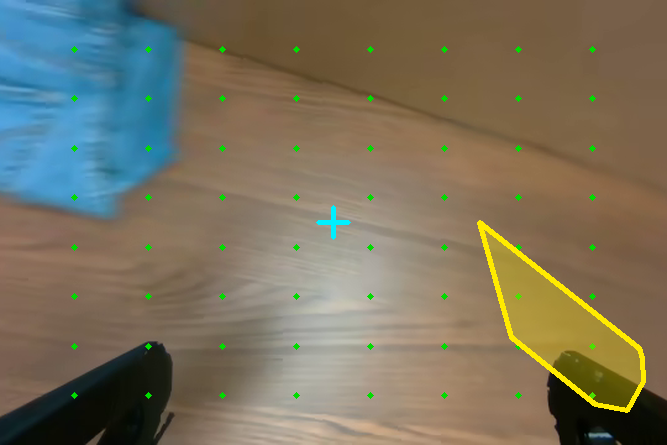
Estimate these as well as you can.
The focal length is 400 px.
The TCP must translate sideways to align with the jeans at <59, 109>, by 27.7 cm to the left.
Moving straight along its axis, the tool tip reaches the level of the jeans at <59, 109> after 29.9 cm.
